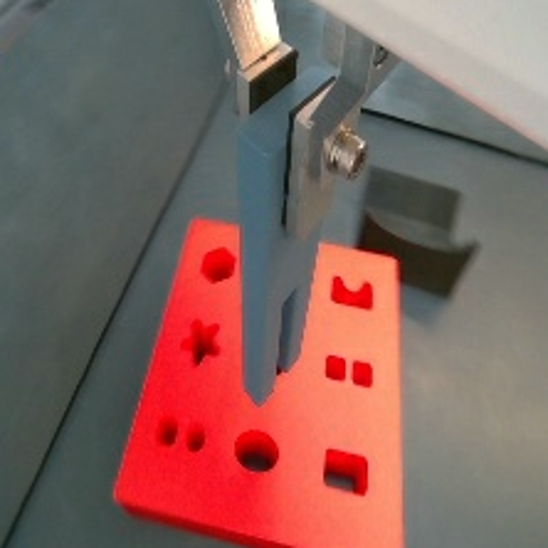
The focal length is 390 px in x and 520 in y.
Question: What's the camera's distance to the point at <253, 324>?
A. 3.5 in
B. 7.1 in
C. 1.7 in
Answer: B

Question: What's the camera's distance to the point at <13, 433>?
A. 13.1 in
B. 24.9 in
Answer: A

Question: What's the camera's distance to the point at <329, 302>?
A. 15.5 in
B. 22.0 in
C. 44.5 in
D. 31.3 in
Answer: A

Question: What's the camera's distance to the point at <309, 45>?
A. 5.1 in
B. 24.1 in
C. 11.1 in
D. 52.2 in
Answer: B

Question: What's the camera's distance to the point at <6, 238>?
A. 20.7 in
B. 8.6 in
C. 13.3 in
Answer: C

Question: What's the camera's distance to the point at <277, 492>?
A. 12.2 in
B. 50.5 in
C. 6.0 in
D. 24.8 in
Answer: A

